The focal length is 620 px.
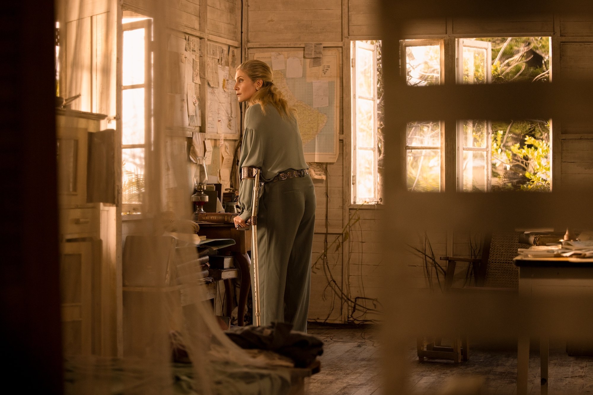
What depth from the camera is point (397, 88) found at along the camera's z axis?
1479mm

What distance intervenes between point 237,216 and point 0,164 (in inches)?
82.3

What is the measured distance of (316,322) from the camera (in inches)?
213

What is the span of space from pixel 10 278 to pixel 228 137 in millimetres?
3640

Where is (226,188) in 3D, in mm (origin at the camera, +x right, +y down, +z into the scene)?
(-589, -79, 5168)

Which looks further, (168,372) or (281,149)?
(281,149)

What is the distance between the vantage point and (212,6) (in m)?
5.09

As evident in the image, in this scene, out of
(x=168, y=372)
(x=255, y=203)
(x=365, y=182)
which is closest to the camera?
(x=168, y=372)

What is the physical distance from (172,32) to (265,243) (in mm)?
2005

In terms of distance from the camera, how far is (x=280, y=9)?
5.39 m

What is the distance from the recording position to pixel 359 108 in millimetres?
5426

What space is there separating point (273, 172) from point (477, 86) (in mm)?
2283

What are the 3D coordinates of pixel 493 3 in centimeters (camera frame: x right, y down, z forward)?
(46, -45, 143)

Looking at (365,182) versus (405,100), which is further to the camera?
(365,182)

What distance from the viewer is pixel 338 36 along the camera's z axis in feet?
17.5

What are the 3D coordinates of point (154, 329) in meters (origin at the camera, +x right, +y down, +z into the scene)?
(-0.42, 0.39, 1.83)

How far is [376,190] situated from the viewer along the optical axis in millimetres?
5492

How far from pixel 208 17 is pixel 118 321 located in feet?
11.9

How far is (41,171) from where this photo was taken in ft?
5.66

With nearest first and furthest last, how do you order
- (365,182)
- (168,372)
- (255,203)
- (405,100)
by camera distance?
(405,100)
(168,372)
(255,203)
(365,182)

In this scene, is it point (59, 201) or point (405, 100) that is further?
point (59, 201)

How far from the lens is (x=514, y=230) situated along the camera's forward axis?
1.47m

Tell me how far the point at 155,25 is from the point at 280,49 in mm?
3681
